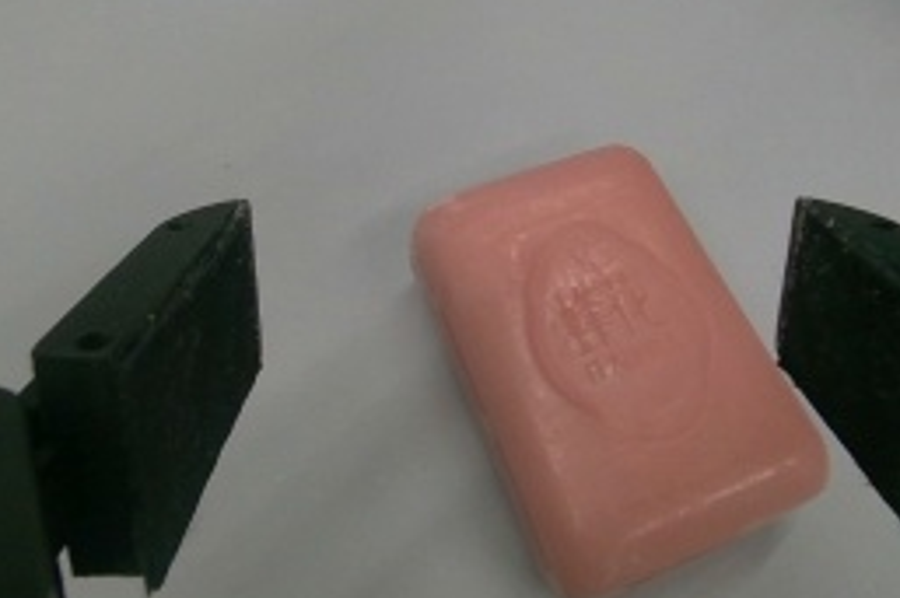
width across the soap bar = 2 inches
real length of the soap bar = 3 inches
